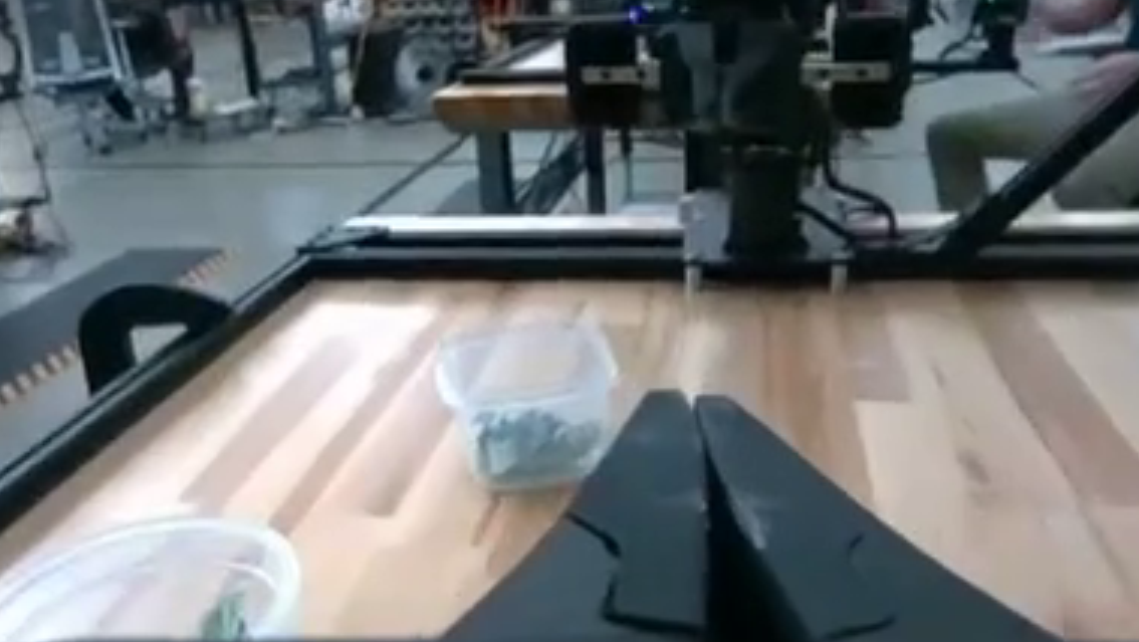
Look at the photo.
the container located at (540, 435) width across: 7cm.
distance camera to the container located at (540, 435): 47cm.
